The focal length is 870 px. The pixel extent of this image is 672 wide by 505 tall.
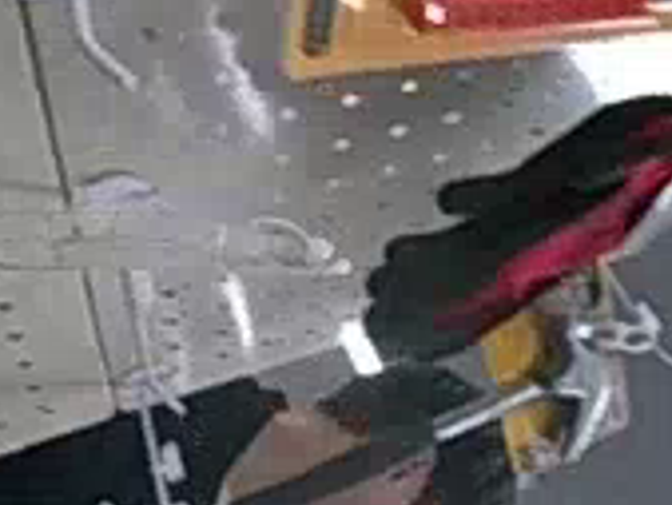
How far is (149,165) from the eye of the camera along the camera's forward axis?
14.19 inches

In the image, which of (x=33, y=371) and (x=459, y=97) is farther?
(x=33, y=371)

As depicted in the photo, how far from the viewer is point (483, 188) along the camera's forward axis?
34.0 centimetres

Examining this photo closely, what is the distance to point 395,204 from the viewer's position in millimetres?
465

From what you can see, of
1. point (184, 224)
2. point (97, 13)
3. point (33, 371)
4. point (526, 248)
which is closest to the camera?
point (97, 13)

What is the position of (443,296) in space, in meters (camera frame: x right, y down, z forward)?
(0.041, 0.017, 0.346)

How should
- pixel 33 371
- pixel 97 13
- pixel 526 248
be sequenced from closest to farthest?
1. pixel 97 13
2. pixel 526 248
3. pixel 33 371

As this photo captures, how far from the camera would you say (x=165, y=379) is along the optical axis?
0.519 m

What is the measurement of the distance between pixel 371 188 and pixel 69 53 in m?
0.188

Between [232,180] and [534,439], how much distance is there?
298 millimetres

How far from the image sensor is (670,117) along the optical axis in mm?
393

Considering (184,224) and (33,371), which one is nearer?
(184,224)

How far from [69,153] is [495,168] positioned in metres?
0.236

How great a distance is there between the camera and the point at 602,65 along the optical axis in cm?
43.8

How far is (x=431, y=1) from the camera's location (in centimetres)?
21.3

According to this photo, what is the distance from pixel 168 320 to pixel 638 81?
0.908 ft

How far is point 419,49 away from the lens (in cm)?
23.7

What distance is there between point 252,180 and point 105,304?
0.104m

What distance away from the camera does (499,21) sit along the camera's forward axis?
22.7cm

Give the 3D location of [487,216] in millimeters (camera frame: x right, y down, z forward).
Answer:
(58, -14, 347)

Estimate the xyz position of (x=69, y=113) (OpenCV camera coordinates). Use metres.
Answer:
(-0.101, -0.053, 0.320)

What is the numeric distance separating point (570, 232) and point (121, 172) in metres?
0.189

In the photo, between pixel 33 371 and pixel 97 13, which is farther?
pixel 33 371
